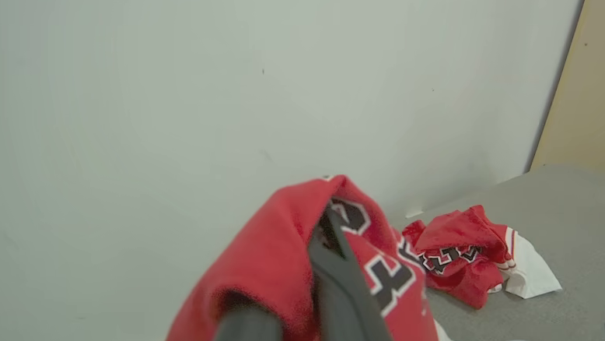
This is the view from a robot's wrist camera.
* **further back: the surface at (453, 91) or the surface at (470, 229):** surface at (453, 91)
* **camera depth of the surface at (466, 324) (cm):** 50.5
* **the surface at (61, 289) vs the surface at (231, 184) farther:** surface at (231, 184)
* **nearer the camera, the surface at (370, 124) or the surface at (485, 156):** surface at (370, 124)
* **line length the surface at (370, 124) to the surface at (470, 229) (cm):** 44.0
* **Euclidean the surface at (453, 91)–the surface at (231, 184) (cm):** 72.3
* **range the surface at (485, 156) to the surface at (61, 289) (cm):** 131.0
